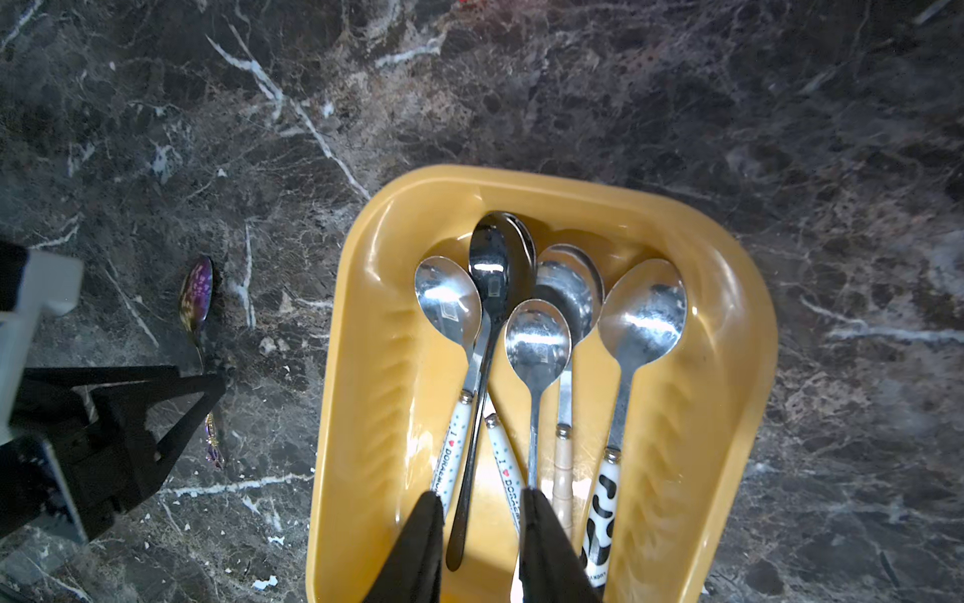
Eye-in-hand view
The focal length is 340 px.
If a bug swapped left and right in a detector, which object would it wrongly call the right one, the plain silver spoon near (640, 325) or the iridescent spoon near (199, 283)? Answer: the iridescent spoon
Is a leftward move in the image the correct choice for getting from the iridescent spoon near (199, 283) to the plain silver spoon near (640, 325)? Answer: no
